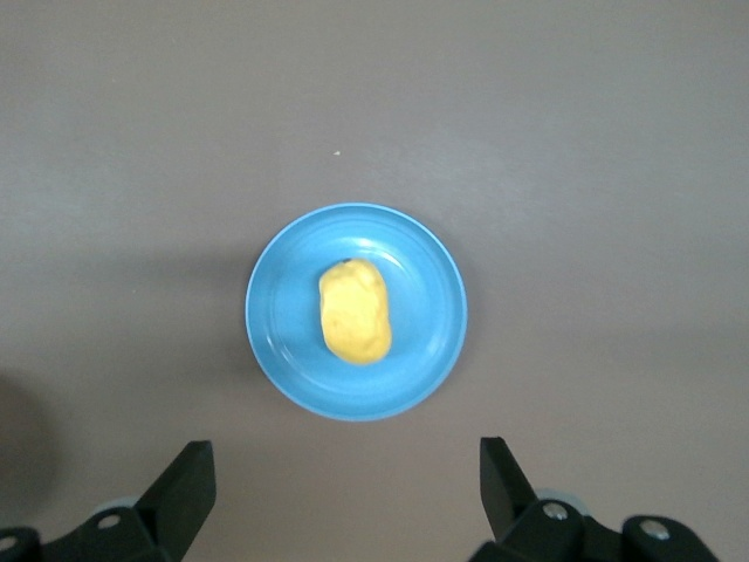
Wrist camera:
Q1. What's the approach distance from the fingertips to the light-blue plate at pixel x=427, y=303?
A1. 257 mm

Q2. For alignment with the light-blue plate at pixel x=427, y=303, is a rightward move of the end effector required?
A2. yes

